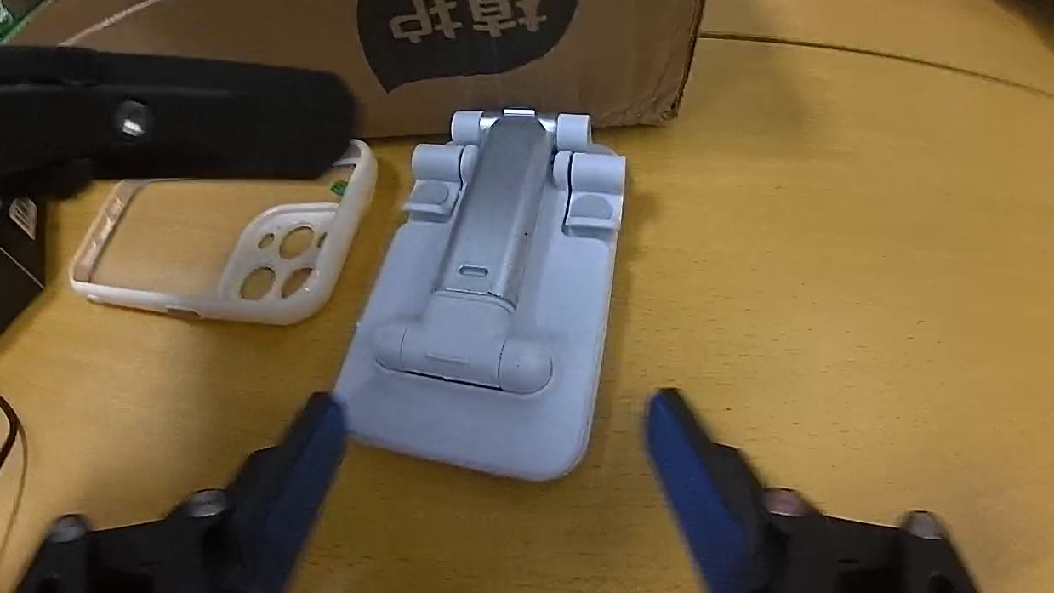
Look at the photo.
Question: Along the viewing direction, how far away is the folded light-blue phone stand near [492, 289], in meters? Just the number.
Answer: 0.128

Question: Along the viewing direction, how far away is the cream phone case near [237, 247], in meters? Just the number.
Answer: 0.179

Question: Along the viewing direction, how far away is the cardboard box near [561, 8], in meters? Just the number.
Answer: 0.138

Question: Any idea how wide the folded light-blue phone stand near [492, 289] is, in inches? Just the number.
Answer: 2.6

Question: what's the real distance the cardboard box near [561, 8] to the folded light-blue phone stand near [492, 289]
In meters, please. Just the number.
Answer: 0.082

